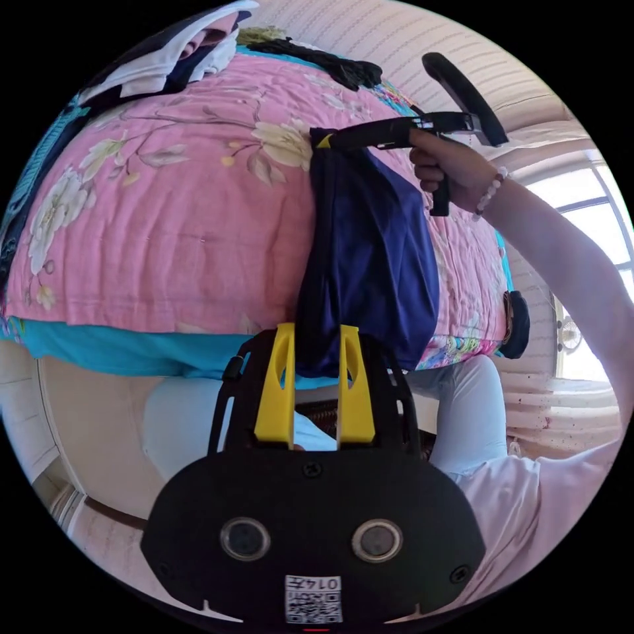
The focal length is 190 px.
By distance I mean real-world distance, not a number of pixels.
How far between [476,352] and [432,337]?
0.355m

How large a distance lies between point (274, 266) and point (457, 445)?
1.621 ft

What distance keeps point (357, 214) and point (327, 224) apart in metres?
0.040

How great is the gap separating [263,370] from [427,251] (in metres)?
0.294

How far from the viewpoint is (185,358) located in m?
0.144

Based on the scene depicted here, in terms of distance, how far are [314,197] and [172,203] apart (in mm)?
146

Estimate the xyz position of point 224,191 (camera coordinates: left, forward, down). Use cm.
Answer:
(8.8, 13.5, -12.4)

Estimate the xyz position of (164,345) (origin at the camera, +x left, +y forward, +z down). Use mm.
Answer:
(137, 130, 19)

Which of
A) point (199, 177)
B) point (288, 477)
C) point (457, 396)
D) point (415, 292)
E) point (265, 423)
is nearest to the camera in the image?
point (288, 477)

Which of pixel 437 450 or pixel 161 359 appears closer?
pixel 161 359

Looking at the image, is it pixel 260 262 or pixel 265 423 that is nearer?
pixel 265 423

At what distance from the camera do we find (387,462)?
0.151ft

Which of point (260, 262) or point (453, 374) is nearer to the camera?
point (260, 262)

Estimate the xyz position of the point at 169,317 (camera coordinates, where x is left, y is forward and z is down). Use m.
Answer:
(0.124, 0.124, -0.005)

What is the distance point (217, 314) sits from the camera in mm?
141

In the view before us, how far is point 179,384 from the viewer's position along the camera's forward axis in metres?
0.150

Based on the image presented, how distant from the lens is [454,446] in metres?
0.291

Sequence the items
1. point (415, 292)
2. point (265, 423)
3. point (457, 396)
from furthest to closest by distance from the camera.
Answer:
point (457, 396), point (415, 292), point (265, 423)

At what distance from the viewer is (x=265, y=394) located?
0.242ft

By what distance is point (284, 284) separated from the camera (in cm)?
16.5

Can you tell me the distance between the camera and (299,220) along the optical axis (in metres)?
0.170

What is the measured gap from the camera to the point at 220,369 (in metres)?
0.165

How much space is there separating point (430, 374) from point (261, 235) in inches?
25.97
